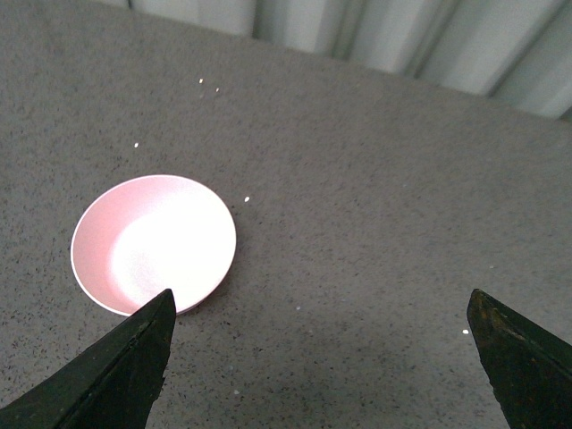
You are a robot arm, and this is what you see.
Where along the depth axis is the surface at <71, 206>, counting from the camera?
Its depth is about 12.6 in.
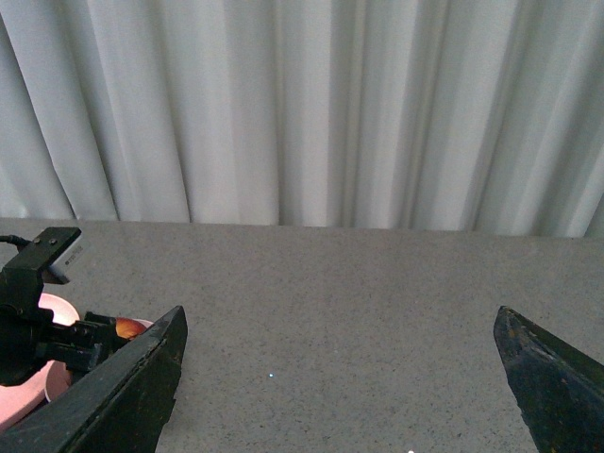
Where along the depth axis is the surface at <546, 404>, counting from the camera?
Its depth is about 3.2 in.
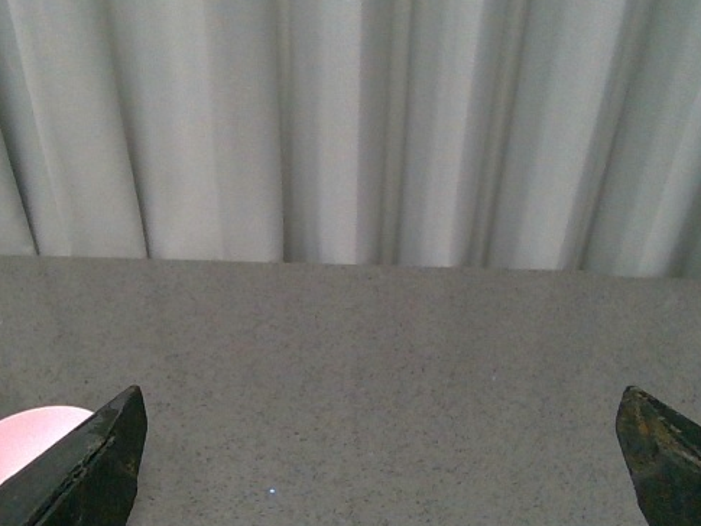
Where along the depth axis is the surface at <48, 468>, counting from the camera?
Its depth is about 2.9 in.
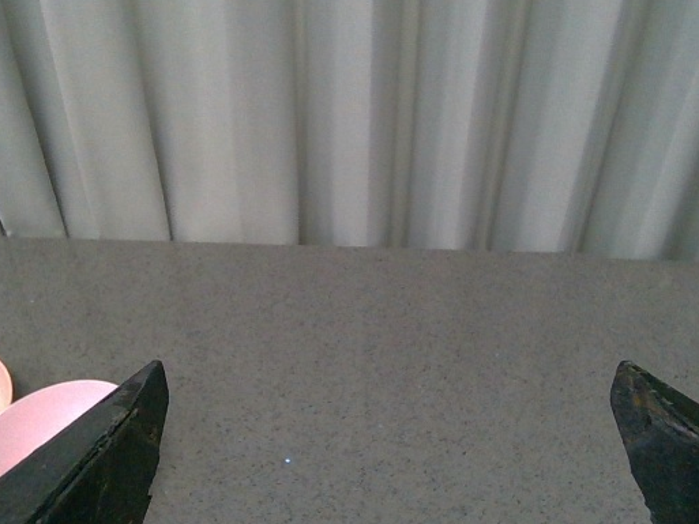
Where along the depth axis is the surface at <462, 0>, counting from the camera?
Its depth is about 23.1 in.
